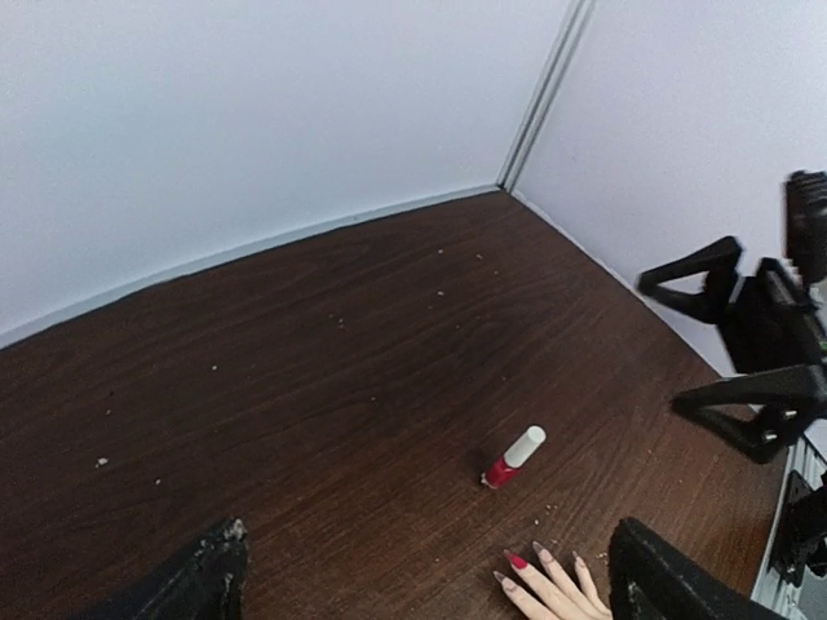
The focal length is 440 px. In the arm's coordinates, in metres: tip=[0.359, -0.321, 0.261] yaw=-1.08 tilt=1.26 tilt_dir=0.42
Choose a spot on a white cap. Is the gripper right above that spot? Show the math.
White cap: pixel (533, 438)
Spot straight below the gripper: below the picture
Gap right in the picture ≈ 0.117 m
Gap up in the picture ≈ 0.141 m
Picture right, in the arm's axes = (cos(yaw), sin(yaw)) = (cos(-1.08), sin(-1.08)) = (0.471, -0.882)
Picture up, in the arm's axes = (-sin(yaw), cos(yaw)) = (0.882, 0.471)
Move = gap right × picture right + gap up × picture up = 0.117 × (0.471, -0.882) + 0.141 × (0.882, 0.471) = (0.179, -0.037) m
Target = tip + move = (0.359, -0.321) + (0.179, -0.037) = (0.538, -0.358) m
Length of the move = √(0.179² + (-0.037)²) = 0.183 m
Lined up (within 0.02 m)? 0.183 ≥ 0.02, so no
